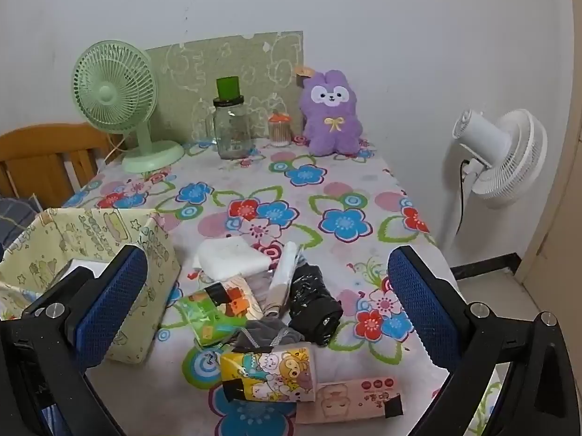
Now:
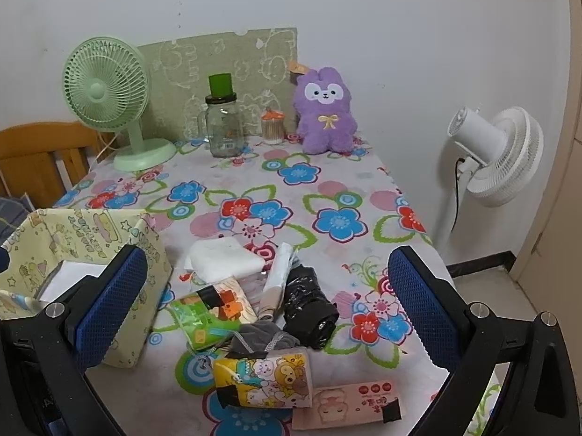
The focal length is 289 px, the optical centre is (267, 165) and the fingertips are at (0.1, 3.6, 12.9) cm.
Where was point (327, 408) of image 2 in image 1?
[330, 402]
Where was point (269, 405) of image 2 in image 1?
[273, 399]
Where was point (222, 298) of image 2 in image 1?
[229, 295]
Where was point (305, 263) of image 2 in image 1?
[311, 262]
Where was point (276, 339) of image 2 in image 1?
[281, 334]
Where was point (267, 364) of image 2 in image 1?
[272, 358]
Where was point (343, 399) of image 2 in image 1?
[346, 394]
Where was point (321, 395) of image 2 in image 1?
[324, 390]
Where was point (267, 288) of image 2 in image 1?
[273, 286]
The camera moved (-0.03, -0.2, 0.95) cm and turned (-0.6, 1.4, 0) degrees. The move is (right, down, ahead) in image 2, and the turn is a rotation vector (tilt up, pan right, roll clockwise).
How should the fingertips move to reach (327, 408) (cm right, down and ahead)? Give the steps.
Match in image 1: (330, 402)
Lens distortion: too large to triangulate
Depth by eye ≈ 16.8 cm
Right of the camera ≈ 4.9 cm
Down from the camera ≈ 19.7 cm
From the fingertips = (right, down, depth) − fingertips = (4.9, 19.7, 16.8) − (0.1, 3.6, 12.9) = (4.8, 16.1, 3.9) cm
Is that point where the fingertips would close? no
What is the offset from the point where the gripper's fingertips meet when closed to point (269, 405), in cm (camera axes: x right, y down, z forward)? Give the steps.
Match in image 1: (273, 399)
Lens distortion: too large to triangulate
Depth by eye ≈ 16.5 cm
Right of the camera ≈ 0.1 cm
Down from the camera ≈ 18.5 cm
From the fingertips = (right, down, depth) − fingertips = (0.1, 18.5, 16.5) − (0.1, 3.6, 12.9) = (0.0, 14.9, 3.6) cm
Is that point where the fingertips would close? no
